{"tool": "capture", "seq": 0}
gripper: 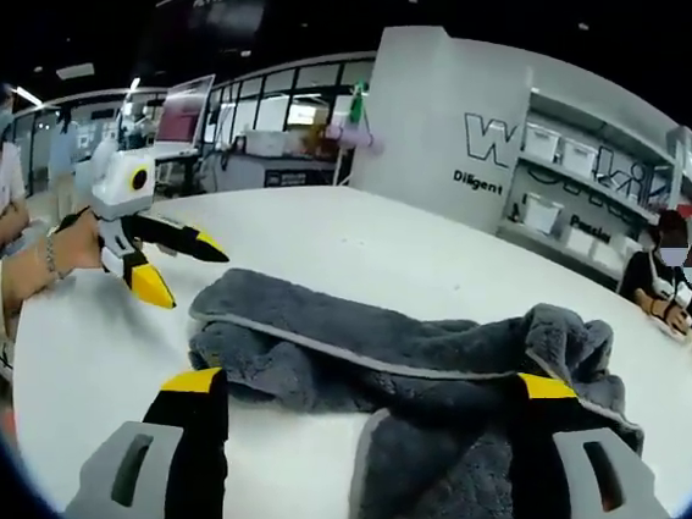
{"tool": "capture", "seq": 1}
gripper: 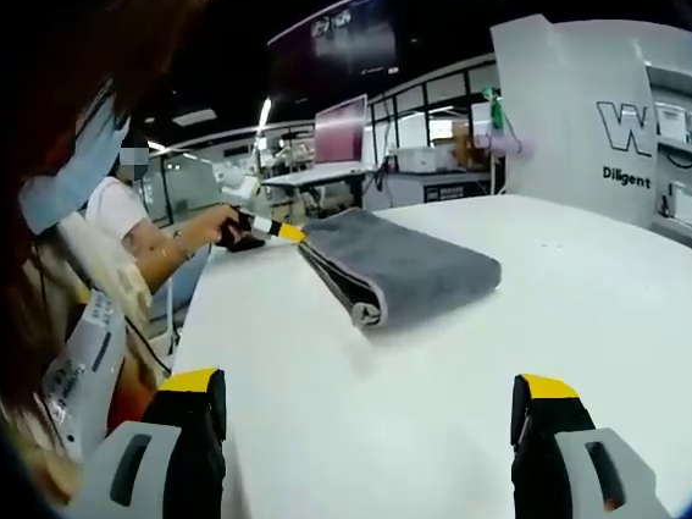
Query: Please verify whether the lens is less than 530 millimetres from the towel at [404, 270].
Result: Yep.
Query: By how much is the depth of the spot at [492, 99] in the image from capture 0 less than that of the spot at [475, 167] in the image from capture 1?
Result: 467 millimetres.
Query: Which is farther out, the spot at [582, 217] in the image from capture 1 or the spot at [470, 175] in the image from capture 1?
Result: The spot at [470, 175] in the image from capture 1.
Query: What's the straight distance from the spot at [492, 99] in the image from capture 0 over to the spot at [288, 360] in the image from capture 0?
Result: 2850 millimetres.
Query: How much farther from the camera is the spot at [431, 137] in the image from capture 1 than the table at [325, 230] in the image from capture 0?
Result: 3579 millimetres.
